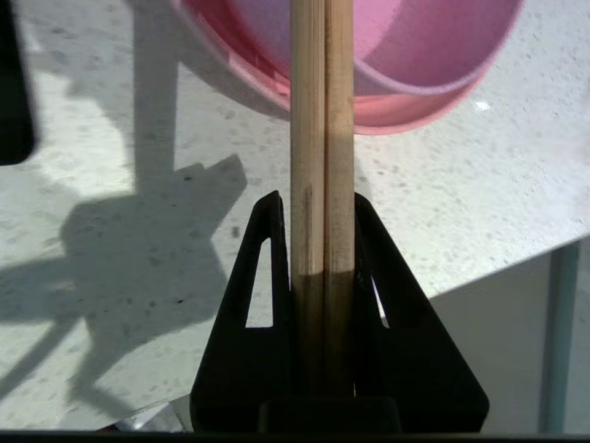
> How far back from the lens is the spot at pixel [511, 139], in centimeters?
25.9 centimeters.
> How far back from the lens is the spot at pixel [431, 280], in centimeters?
23.4 centimeters.
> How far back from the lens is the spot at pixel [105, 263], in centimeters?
13.4 centimeters.
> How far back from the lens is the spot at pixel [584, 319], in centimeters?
44.8 centimeters.
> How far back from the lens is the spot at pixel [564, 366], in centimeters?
47.7 centimeters.
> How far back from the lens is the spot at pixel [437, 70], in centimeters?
16.3 centimeters.
